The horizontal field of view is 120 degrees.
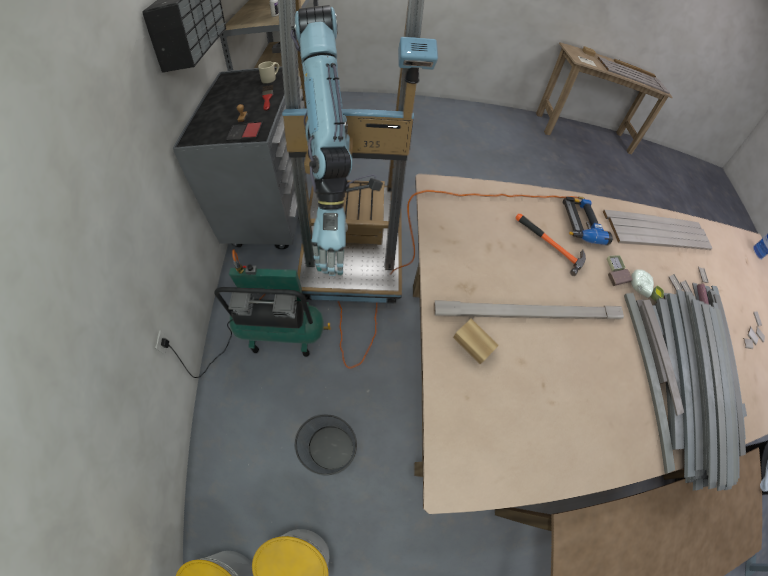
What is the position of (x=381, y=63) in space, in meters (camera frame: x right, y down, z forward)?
(-0.021, -1.924, 2.744)

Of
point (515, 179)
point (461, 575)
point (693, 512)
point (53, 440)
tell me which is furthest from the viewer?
point (515, 179)

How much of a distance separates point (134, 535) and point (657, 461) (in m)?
1.98

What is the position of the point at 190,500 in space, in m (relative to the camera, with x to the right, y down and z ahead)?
(-0.978, 1.075, 1.461)

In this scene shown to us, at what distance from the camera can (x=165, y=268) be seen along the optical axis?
142.1cm

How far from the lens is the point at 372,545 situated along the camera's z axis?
144.2 centimetres

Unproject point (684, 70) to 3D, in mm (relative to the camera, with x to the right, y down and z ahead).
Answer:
(2928, -2119, 2268)

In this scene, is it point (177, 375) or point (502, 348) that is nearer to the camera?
point (502, 348)

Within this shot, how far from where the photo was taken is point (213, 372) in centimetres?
179.1

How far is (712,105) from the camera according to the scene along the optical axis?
98.16 inches

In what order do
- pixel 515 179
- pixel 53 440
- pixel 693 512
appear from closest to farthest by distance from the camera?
pixel 53 440
pixel 693 512
pixel 515 179

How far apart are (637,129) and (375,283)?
135.78 inches

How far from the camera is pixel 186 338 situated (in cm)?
164.0

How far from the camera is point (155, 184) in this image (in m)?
1.27

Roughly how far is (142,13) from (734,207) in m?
5.40

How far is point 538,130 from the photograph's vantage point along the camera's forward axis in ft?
9.62

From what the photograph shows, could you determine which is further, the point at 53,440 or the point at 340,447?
the point at 340,447

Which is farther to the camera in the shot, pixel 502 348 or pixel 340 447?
pixel 340 447

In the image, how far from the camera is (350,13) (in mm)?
2315

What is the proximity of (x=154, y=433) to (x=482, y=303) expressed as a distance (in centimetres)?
143.1

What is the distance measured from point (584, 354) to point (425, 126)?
7.644 feet

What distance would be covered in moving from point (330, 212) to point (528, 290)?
0.76 metres

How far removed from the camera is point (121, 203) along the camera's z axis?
1.06 meters
